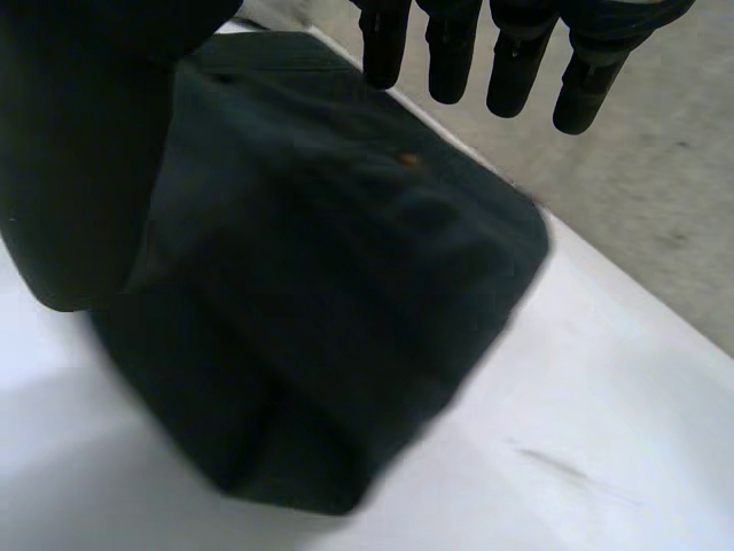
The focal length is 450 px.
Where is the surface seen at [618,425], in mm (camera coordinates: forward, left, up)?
(271, -155, -93)

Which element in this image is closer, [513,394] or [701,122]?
[513,394]

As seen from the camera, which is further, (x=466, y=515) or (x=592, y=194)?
(x=592, y=194)

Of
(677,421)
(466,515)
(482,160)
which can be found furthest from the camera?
(482,160)

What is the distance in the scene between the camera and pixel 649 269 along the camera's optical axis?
0.613 metres

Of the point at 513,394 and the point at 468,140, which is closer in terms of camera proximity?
the point at 513,394

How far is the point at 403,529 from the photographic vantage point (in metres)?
0.152

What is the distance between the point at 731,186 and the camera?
1.802ft

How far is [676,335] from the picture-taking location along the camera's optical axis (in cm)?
50.4

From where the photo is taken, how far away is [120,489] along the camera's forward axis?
12.6cm

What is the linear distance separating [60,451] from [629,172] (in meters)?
0.687

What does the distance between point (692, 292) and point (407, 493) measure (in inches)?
23.53

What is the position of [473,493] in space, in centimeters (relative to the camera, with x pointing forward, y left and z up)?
(17.7, -4.3, -8.7)

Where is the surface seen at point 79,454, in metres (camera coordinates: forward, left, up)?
(0.128, 0.081, -0.052)

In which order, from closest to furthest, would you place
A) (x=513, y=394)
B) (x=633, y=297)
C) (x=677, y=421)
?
(x=513, y=394) < (x=677, y=421) < (x=633, y=297)

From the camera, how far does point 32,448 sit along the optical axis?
0.409ft

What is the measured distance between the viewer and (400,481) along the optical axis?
0.166m

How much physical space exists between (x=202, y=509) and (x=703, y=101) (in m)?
0.690

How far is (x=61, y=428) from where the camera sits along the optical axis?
0.432 ft

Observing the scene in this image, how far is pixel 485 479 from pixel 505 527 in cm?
1.9

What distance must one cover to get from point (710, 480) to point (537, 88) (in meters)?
0.558

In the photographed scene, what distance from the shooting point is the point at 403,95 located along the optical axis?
31.22 inches

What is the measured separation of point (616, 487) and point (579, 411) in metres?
0.046
